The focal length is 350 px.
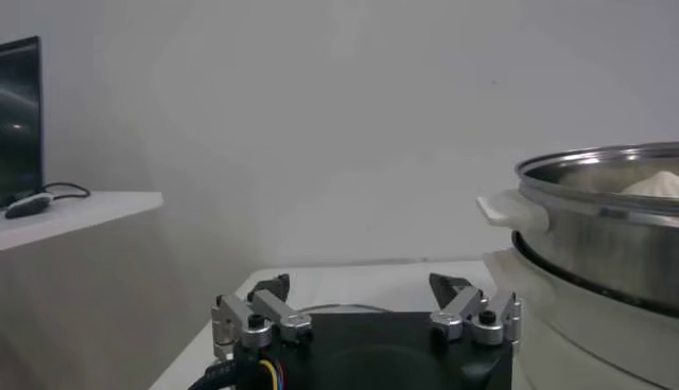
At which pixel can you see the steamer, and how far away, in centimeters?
(605, 227), 22.6 centimeters

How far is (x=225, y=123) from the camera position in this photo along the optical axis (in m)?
0.685

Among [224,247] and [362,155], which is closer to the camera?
[362,155]

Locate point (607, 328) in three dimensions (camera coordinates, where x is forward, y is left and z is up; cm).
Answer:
(23.6, -18.2, -8.6)

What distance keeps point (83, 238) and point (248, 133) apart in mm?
471

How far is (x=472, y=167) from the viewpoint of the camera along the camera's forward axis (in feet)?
2.104

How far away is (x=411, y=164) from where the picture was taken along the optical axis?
655 mm

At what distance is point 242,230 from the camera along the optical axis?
0.730 metres

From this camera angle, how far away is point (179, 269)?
2.530 ft

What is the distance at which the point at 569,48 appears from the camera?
579 mm

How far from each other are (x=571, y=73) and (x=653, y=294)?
50.7cm

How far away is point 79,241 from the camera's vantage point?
2.588ft

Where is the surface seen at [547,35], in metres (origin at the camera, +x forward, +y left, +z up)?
(0.579, -0.348, 0.276)

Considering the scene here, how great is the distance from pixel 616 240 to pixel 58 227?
498mm

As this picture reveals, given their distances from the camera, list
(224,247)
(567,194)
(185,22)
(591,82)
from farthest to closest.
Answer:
(224,247) → (185,22) → (591,82) → (567,194)

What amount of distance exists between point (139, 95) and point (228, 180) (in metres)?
0.245

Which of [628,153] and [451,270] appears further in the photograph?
[451,270]

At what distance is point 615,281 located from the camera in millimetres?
225
